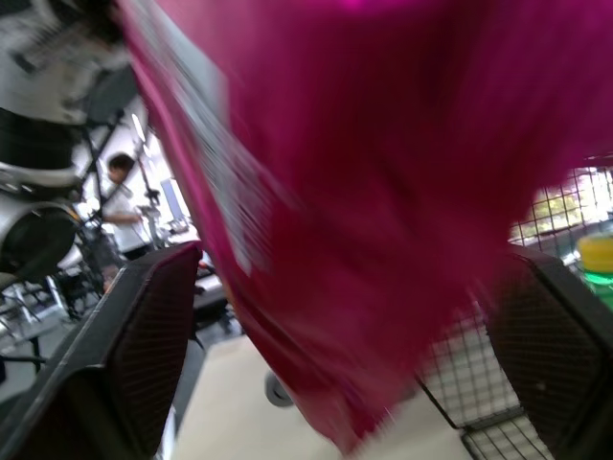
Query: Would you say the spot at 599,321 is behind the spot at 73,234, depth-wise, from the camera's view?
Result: Nope
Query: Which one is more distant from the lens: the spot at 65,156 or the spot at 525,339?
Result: The spot at 65,156
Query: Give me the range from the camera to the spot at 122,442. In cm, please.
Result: 6.2 centimetres
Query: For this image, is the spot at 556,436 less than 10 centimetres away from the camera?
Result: Yep
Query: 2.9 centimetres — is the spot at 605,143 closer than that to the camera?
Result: Nope
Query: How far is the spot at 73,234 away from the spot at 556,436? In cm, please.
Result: 33.6 centimetres
